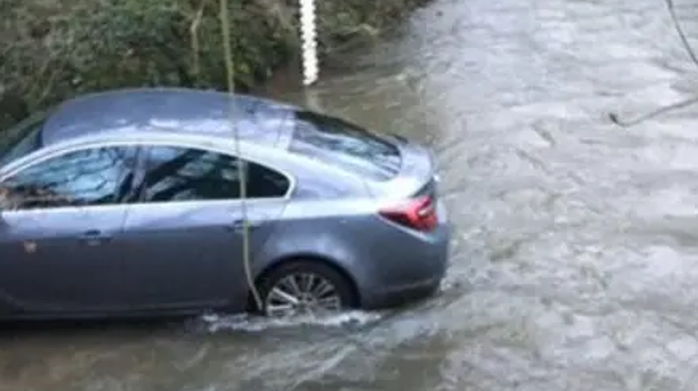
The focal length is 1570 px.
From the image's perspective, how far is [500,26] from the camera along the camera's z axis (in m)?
22.0

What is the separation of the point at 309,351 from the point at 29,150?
229 centimetres

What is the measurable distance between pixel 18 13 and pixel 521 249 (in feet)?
21.6

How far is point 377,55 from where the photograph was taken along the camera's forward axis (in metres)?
20.0

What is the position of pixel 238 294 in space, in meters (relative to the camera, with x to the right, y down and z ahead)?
(-0.74, 0.67, 10.59)

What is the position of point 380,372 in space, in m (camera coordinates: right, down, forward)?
(0.21, 1.18, 10.47)

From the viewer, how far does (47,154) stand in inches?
404

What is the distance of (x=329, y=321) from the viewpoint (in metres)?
10.8

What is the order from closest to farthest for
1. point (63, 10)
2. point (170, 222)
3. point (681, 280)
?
point (170, 222)
point (681, 280)
point (63, 10)

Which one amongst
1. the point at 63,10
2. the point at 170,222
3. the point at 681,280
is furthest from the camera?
the point at 63,10

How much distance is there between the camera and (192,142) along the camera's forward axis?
10.3m

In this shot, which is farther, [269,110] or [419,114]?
[419,114]

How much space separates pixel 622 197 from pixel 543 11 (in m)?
9.08

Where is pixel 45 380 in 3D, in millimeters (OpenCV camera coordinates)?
(-1977, 1207, 10288)

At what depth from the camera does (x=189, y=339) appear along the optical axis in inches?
425

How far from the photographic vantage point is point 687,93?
18476 mm

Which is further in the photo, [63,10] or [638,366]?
[63,10]

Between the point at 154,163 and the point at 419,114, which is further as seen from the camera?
the point at 419,114

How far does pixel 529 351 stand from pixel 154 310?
259 centimetres

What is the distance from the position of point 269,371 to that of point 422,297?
1.36 m

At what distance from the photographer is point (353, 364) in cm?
1053

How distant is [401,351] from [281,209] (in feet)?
4.24

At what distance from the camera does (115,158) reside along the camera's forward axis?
1028 cm
